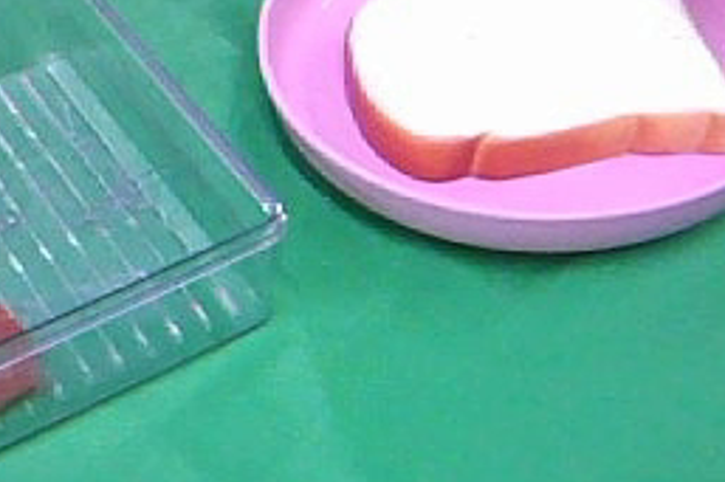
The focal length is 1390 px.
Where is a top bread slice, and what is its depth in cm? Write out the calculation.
Location: (506, 69)
Edges: (351, 84), (707, 42)
Span in pixels = √((707 − 351)² + (84 − 42)²) = 358 px
Actual span ≈ 13.1 cm
Depth = focal length × actual span ÷ span in pixels = 1390 × 13.1 ÷ 358 = 50.9 cm
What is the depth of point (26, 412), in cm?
43.5
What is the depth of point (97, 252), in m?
0.494
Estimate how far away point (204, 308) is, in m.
0.446
